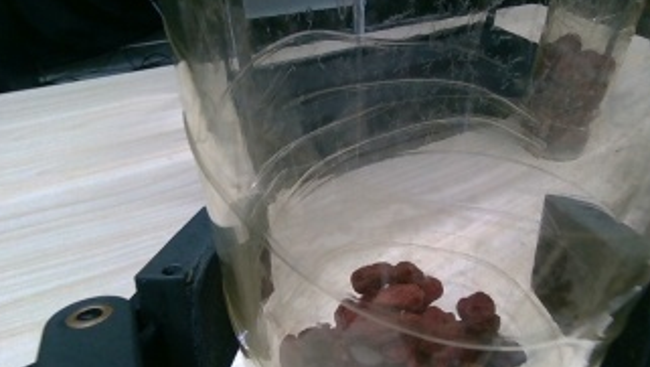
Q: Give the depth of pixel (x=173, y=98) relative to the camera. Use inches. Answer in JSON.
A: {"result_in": 17.4}
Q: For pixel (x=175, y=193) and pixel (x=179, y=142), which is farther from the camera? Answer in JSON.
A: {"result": "pixel (x=179, y=142)"}
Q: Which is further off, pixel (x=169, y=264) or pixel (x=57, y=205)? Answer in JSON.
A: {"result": "pixel (x=57, y=205)"}
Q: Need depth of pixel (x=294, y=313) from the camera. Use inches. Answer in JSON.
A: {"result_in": 2.6}
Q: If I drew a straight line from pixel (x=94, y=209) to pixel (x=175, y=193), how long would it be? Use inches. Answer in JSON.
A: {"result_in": 2.0}
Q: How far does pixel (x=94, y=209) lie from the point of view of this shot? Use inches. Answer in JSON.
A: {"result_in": 11.9}
